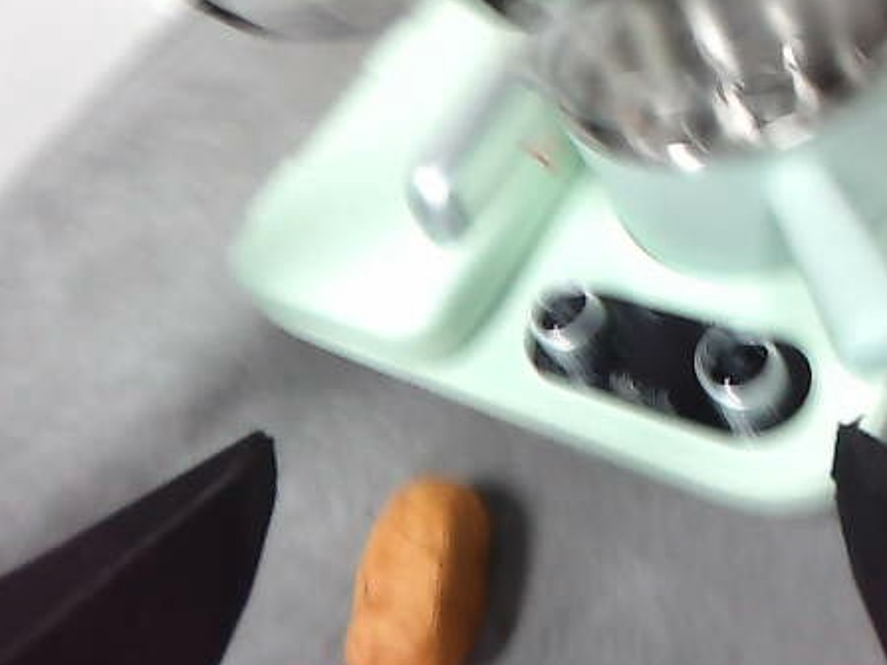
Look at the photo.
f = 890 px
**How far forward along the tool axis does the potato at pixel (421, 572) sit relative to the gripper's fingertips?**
approx. 19.8 cm

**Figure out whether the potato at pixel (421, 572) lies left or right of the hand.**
left

